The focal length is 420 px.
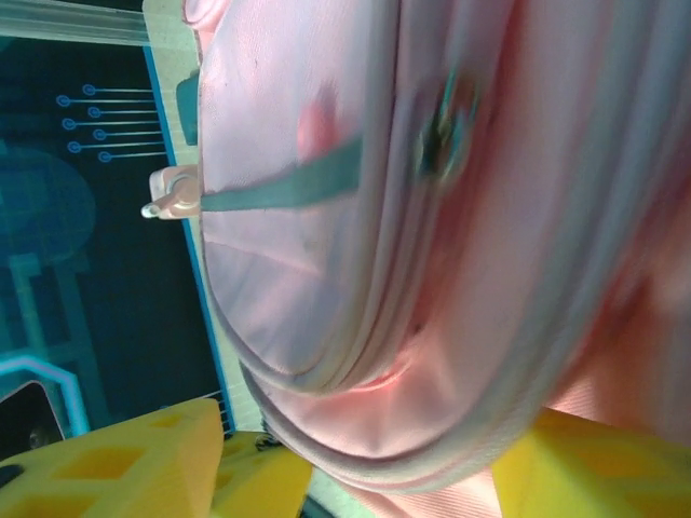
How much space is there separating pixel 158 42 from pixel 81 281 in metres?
0.38

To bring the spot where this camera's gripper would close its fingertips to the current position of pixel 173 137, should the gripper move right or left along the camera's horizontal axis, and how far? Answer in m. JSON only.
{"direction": "left", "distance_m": 0.272}

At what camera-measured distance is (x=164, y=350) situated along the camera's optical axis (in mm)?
711

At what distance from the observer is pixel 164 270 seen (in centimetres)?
72.4

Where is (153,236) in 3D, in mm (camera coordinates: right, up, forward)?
(-330, 45, 719)

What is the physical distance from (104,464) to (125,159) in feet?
2.44

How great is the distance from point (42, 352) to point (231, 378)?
0.28 meters

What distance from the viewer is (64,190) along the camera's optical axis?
65.3 cm

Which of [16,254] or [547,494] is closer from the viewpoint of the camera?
[547,494]

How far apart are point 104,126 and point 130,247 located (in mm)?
204

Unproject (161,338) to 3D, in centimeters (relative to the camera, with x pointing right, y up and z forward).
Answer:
(-31.3, -12.6, 70.9)

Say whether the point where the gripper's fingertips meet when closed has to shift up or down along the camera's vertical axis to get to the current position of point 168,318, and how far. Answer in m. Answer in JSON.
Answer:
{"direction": "down", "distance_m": 0.060}

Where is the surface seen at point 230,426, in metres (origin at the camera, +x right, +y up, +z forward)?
(-0.204, -0.287, 0.737)

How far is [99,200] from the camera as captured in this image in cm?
67.9

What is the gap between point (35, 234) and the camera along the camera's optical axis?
628mm

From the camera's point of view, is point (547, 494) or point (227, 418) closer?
point (547, 494)

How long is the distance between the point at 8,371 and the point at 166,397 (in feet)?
0.73

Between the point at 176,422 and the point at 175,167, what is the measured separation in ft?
1.34

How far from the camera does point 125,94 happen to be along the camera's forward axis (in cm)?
71.3

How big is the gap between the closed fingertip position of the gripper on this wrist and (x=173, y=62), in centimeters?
62.8

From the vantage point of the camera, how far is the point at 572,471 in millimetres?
61

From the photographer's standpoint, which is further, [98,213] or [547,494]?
[98,213]

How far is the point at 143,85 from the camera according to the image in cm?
72.9

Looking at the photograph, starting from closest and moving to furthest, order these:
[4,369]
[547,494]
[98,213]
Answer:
[547,494] < [4,369] < [98,213]

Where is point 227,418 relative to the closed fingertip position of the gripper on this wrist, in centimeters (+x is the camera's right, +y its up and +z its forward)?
(-21.4, -24.0, 65.4)

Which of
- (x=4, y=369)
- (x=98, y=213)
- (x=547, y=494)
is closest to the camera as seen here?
(x=547, y=494)

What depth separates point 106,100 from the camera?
0.69 m
